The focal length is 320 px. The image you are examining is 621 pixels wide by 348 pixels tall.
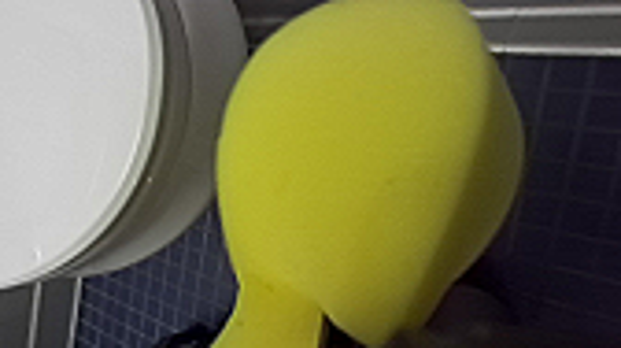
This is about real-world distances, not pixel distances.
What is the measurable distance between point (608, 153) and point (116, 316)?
3.637ft

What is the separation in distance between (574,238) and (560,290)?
0.081m

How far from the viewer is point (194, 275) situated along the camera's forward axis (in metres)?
0.770

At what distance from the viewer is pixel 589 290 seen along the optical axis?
46.1cm

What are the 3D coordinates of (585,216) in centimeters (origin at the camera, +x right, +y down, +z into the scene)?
(41.1, 5.7, 46.3)

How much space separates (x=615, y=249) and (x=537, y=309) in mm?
133

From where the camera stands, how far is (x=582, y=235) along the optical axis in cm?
46.5

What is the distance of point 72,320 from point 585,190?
1.219 m

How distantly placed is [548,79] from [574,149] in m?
0.110

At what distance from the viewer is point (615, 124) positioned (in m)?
0.450

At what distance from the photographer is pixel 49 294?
85.5 centimetres

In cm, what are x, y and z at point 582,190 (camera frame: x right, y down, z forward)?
(40.9, 2.0, 46.7)

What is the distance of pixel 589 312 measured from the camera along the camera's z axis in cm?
46.1

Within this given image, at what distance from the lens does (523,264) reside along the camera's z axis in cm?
49.6

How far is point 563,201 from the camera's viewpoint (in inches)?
18.76

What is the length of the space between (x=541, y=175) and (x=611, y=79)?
0.157m

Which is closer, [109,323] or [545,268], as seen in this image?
[545,268]

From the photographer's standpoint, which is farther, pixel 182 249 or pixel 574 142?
pixel 182 249

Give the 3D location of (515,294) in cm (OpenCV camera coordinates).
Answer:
(33.0, 18.1, 49.4)

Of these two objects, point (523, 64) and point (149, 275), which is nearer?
point (523, 64)

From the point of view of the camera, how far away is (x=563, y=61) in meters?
0.471
